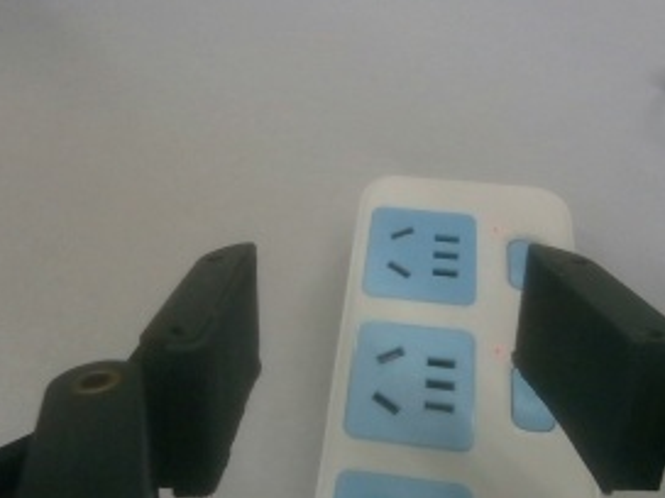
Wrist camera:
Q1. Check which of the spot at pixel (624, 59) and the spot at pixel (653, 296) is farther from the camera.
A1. the spot at pixel (624, 59)

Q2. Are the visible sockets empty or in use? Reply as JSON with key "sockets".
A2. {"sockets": "empty"}

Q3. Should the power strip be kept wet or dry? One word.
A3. Dry

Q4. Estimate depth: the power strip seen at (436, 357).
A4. 5.9 inches

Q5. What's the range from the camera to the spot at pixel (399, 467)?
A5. 5.3 inches

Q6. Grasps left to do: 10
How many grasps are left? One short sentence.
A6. There are 10 grasps left.

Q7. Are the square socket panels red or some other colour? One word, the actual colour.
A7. Blue

